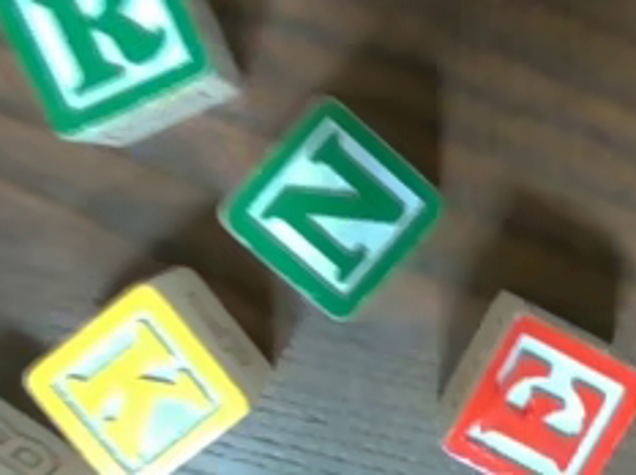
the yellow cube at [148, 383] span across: 3.8 cm
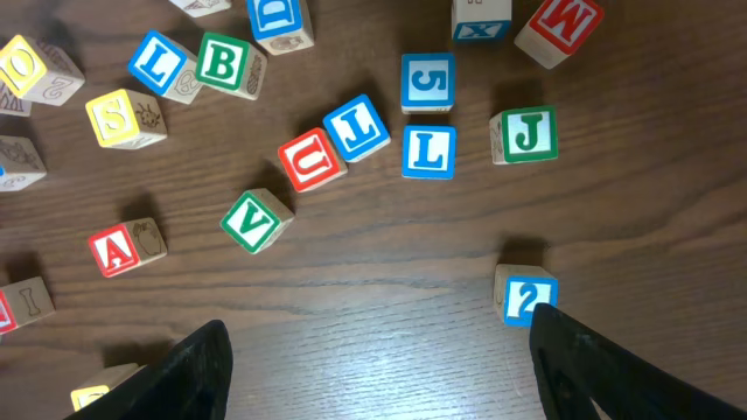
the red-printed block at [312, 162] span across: 3.2 cm
